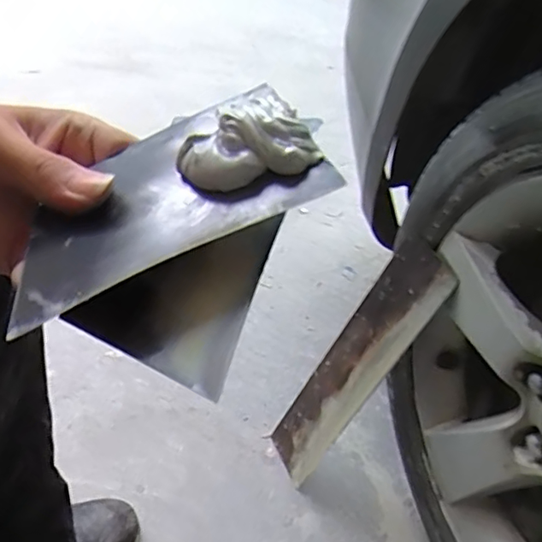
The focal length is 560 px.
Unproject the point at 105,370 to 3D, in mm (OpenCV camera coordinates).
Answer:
(-255, 154, 864)

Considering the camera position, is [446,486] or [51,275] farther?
[446,486]

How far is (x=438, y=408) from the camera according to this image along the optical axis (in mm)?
651

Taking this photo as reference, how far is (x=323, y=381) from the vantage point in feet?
2.339

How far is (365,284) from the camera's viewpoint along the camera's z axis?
3.493ft

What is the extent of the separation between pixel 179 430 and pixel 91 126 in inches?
24.60

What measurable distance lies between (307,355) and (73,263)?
734 mm

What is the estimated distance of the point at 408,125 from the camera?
0.901m

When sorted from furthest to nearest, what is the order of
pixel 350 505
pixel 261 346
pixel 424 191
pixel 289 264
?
pixel 289 264, pixel 261 346, pixel 350 505, pixel 424 191

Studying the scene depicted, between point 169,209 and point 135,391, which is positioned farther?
point 135,391

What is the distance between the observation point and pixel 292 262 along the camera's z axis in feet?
3.682

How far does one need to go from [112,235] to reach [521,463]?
0.474 meters

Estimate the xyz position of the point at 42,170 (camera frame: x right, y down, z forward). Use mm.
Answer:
(-90, -39, 220)

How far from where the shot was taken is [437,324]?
618 mm

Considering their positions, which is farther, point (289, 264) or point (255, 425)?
point (289, 264)

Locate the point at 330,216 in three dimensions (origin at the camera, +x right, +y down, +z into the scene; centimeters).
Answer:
(13.1, -11.9, 123.2)

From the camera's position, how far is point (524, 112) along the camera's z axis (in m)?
0.467

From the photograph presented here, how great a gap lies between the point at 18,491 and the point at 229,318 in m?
0.376

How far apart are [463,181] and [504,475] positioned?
0.288 metres

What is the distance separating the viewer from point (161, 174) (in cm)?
22.3

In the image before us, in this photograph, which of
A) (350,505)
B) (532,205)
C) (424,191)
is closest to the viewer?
(532,205)

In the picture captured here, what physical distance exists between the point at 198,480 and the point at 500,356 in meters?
0.421

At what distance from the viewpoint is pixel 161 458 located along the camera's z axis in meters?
0.756
